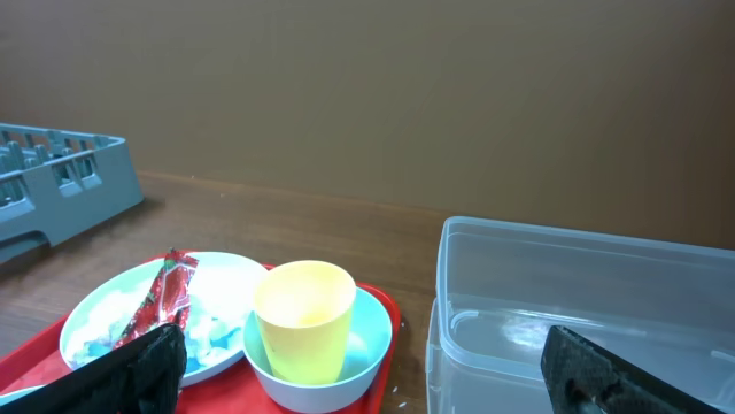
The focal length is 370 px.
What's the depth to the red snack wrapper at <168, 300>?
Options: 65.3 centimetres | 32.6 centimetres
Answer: 32.6 centimetres
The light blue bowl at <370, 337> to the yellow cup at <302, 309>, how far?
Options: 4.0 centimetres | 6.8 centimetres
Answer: 6.8 centimetres
